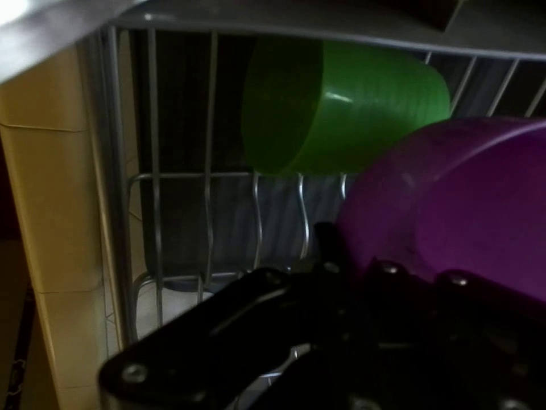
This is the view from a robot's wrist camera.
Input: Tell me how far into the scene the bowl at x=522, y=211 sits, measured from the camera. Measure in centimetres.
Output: 18.0 centimetres.
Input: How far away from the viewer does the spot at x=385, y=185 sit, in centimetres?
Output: 14.3 centimetres.
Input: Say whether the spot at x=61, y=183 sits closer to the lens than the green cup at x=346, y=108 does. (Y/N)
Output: N.
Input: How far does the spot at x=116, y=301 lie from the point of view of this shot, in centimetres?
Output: 20.3 centimetres.
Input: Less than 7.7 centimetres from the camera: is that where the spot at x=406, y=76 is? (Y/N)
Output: N.
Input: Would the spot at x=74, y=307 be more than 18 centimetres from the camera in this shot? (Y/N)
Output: Y.
